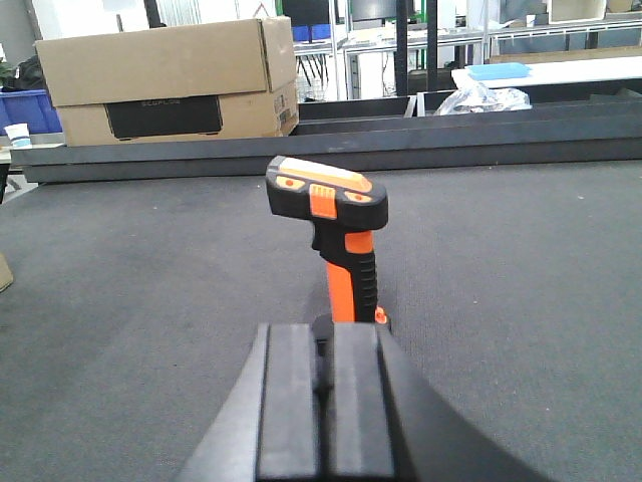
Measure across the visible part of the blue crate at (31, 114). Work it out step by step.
Physical size ≈ 15.1 cm
Endpoints: (31, 90), (31, 132)
Size in the image = 132 − 90 = 42 px
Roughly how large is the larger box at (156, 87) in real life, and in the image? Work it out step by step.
Physical size ≈ 53.1 cm
Endpoints: (51, 97), (294, 75)
Size in the image = √((294 − 51)² + (97 − 75)²) = 244 px
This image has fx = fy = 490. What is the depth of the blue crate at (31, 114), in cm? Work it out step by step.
Depth = focal length × physical size ÷ size in the image = 490 × 15.1 ÷ 42 = 176.2 cm
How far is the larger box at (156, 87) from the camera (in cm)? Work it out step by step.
Depth = focal length × physical size ÷ size in the image = 490 × 53.1 ÷ 244 = 106.6 cm
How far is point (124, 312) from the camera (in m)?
0.588
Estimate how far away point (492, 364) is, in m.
0.442
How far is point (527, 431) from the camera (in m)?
0.373
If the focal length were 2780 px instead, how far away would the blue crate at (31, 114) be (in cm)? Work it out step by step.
Depth = focal length × physical size ÷ size in the image = 2780 × 15.1 ÷ 42 = 999.5 cm
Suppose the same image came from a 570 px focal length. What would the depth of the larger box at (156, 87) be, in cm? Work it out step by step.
Depth = focal length × physical size ÷ size in the image = 570 × 53.1 ÷ 244 = 124.0 cm
